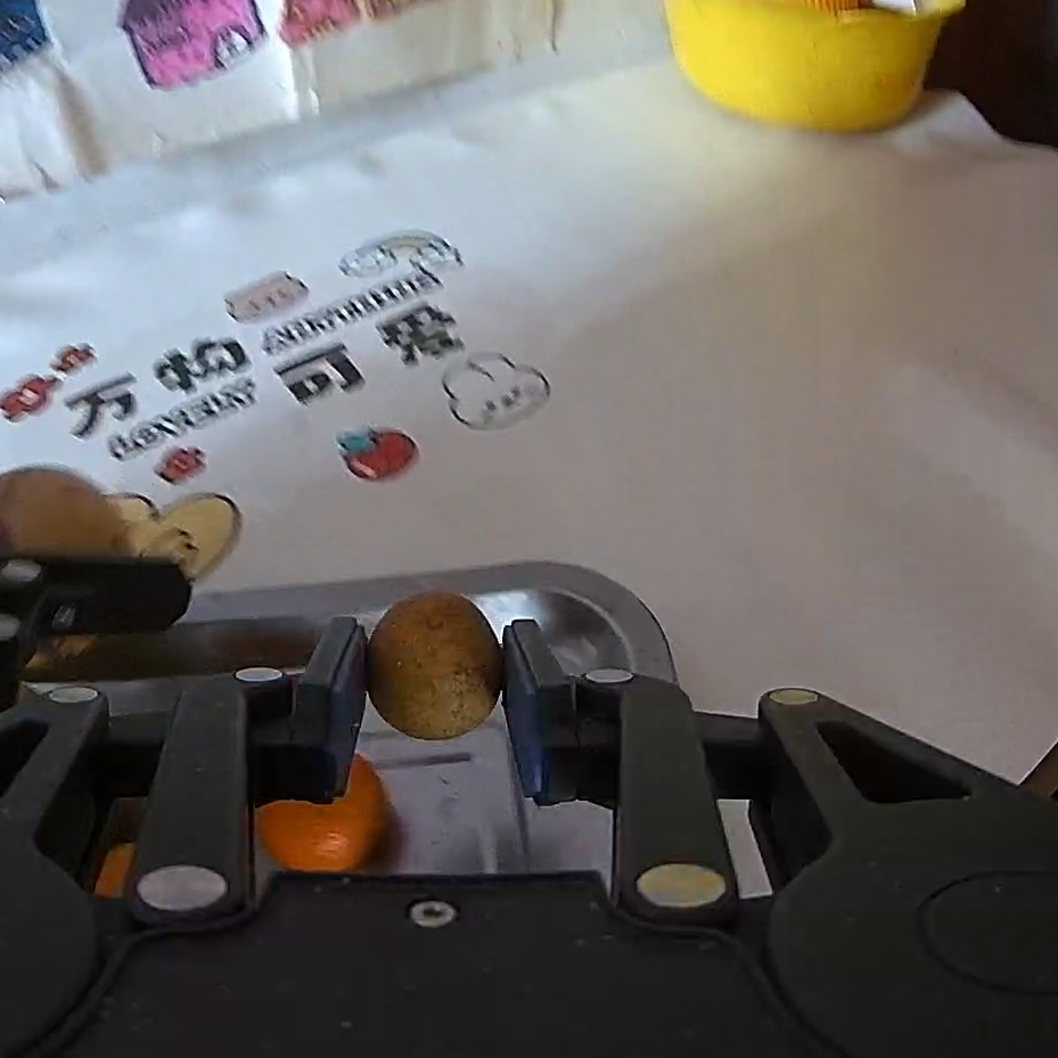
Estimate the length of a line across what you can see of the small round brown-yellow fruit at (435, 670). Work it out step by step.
Actual size ≈ 2.4 cm
Edges: (435, 593), (435, 739)
Size in the image = 739 - 593 = 146 px
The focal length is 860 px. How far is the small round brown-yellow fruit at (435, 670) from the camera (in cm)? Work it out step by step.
Distance from the camera = focal length * actual size / size in the image = 860 * 2.4 / 146 = 14.1 cm
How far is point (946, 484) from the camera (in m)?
0.27
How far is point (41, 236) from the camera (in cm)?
46.0
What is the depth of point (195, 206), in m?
0.48
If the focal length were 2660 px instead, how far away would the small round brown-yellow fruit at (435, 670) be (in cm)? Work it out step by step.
Distance from the camera = focal length * actual size / size in the image = 2660 * 2.4 / 146 = 43.7 cm
